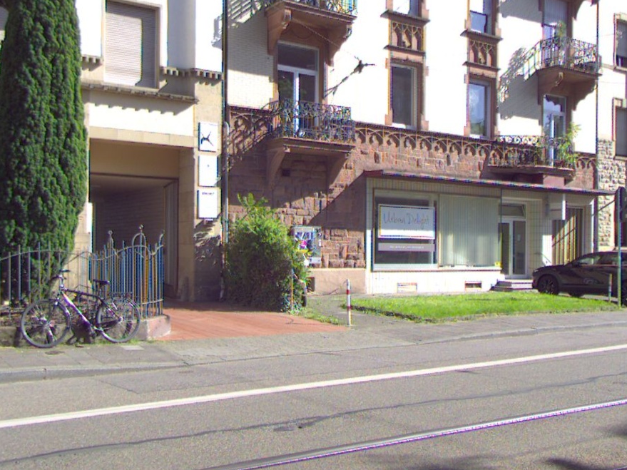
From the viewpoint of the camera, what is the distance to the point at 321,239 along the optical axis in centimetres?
2075

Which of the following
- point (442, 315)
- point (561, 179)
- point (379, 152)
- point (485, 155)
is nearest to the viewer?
point (442, 315)

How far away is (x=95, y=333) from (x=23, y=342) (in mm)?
1091

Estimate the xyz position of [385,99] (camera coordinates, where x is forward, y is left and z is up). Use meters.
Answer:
(22.09, -2.24, 4.06)

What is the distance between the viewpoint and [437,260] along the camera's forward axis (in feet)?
76.2

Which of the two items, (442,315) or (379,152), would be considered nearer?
(442,315)

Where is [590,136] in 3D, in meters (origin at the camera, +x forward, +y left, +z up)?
(28.20, -10.92, 3.73)

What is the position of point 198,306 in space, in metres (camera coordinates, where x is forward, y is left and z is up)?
(15.31, 2.53, -1.51)

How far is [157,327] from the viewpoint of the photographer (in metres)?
12.0

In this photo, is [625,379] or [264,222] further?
[264,222]

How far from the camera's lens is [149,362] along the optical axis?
9.54 meters

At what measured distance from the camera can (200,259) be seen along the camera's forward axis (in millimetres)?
18202

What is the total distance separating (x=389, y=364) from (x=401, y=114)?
694 inches

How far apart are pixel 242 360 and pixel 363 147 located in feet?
42.4

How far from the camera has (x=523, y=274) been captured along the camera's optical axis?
2527cm

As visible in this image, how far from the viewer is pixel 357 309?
1577cm

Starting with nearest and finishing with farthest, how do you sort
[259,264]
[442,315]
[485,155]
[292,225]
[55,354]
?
[55,354], [442,315], [259,264], [292,225], [485,155]

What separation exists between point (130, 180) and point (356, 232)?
23.5 ft

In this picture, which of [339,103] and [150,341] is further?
[339,103]

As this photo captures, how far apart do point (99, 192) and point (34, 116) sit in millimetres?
17066

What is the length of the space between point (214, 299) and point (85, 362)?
8.34m

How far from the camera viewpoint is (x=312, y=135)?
20448 millimetres

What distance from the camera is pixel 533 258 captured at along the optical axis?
86.6 feet
